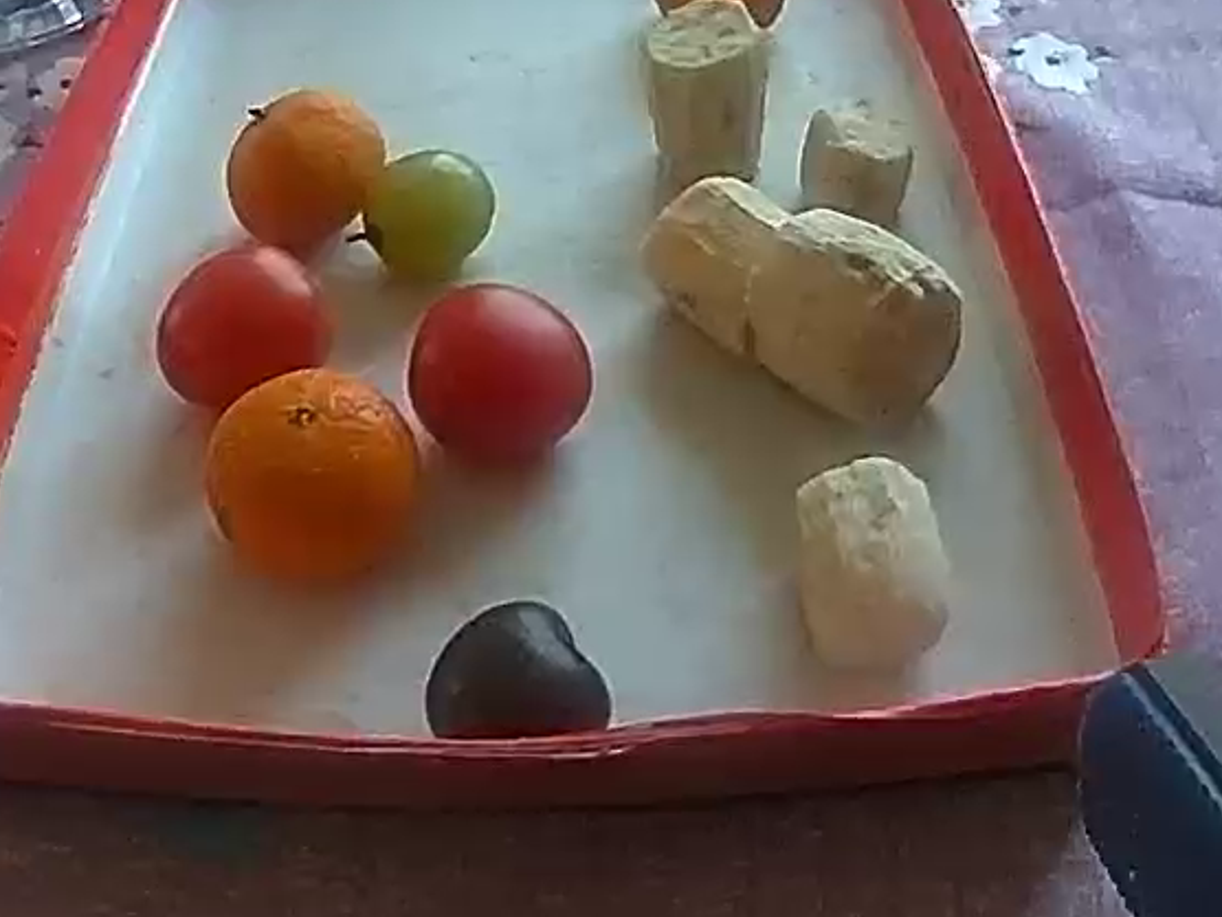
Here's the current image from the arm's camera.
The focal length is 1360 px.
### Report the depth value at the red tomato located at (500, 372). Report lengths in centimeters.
Estimated at 23.7 centimeters.

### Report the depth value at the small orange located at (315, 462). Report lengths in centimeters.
Estimated at 21.8 centimeters.

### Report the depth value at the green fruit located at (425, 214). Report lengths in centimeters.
Estimated at 28.1 centimeters.

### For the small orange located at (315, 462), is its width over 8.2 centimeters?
No.

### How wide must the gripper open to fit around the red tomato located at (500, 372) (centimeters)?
My estimate is 3.3 centimeters.

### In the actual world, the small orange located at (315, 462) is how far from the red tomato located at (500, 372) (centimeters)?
~3.8 centimeters

